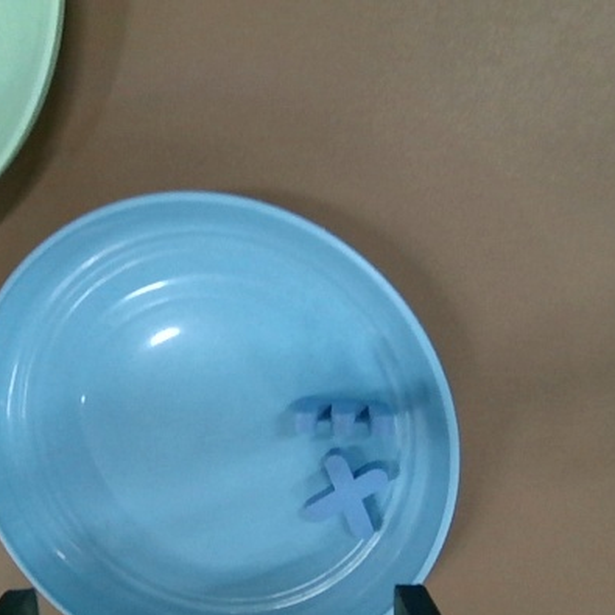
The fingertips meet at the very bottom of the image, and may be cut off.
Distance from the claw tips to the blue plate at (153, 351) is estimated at 11.8 centimeters.
